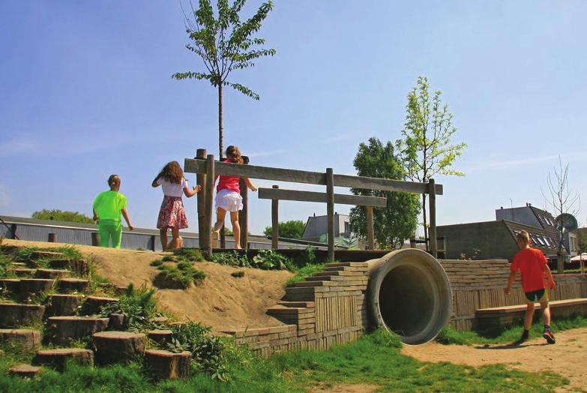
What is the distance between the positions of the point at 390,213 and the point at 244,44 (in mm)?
30510

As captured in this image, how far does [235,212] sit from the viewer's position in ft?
30.4

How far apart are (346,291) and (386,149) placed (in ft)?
123

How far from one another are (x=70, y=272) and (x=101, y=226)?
8.18 feet

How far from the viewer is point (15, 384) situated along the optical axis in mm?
3912

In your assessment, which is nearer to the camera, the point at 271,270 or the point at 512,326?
the point at 271,270

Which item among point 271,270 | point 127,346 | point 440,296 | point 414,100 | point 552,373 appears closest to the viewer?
point 127,346

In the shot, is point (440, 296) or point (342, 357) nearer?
point (342, 357)

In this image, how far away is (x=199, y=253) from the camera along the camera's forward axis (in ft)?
25.9

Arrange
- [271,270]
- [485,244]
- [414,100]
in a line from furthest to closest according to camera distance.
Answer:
[485,244] > [414,100] > [271,270]

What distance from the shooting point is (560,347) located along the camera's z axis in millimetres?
8625

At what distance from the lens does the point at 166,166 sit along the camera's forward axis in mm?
8594

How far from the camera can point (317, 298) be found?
24.9 ft

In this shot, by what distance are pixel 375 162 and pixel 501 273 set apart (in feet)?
106

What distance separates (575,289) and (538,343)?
643cm

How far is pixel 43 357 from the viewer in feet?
14.4

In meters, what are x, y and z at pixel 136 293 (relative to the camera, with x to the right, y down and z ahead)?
(-1.67, 1.03, 5.97)

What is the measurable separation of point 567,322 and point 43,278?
10548 mm

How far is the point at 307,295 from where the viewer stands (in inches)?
301

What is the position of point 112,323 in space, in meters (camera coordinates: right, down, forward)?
(-1.64, 1.15, 5.10)

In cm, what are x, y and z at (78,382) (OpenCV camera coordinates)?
(-160, 139, 420)

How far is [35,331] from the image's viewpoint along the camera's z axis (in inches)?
183

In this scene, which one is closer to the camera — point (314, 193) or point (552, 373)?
point (552, 373)
